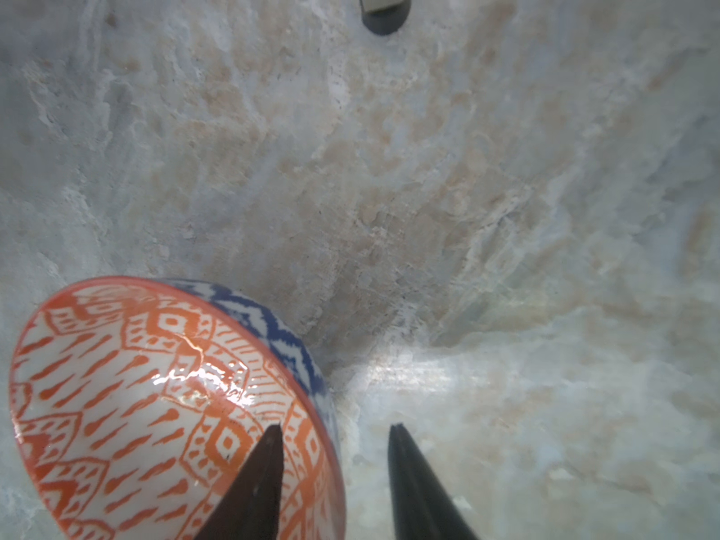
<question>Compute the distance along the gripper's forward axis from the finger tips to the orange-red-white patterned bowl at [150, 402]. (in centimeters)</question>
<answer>3.2</answer>
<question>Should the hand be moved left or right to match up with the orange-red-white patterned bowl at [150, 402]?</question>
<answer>left</answer>
